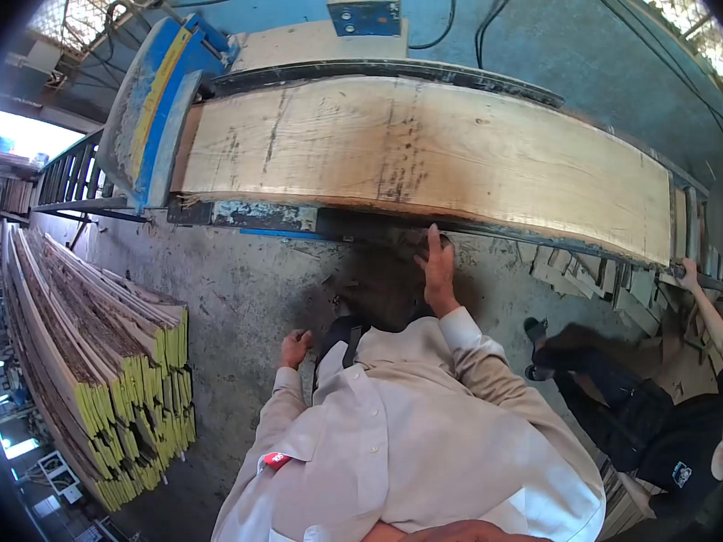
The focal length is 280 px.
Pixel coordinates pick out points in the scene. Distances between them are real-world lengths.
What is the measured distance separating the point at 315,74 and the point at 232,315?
1487 millimetres

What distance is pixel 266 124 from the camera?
0.58 meters

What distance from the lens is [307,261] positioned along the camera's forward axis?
1514 millimetres

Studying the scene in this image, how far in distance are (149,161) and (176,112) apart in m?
0.14

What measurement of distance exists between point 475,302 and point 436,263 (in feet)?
3.37

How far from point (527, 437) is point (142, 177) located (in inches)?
33.21

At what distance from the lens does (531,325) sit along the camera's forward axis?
1.34 metres

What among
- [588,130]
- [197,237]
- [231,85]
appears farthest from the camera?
[197,237]

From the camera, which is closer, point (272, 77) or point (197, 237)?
point (272, 77)

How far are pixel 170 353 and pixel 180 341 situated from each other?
128 millimetres

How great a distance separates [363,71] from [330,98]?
0.341ft

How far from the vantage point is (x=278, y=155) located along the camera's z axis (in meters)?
0.58

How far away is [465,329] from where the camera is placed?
1.483 feet

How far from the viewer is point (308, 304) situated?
1544 millimetres

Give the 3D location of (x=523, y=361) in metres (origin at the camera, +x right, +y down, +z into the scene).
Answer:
(0.912, 0.515, 1.317)

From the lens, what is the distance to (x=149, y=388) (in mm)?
1167

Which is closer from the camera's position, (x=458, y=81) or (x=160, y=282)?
(x=458, y=81)

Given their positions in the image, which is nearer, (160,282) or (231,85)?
(231,85)

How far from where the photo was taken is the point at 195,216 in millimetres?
658

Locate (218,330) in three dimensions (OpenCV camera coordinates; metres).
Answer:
(-0.964, 0.394, 1.660)

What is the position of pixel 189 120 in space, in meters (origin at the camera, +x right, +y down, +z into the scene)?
(-0.520, -0.450, 0.618)

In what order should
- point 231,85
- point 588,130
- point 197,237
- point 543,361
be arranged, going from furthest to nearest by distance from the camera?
point 197,237, point 543,361, point 231,85, point 588,130

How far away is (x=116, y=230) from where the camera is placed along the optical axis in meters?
1.83
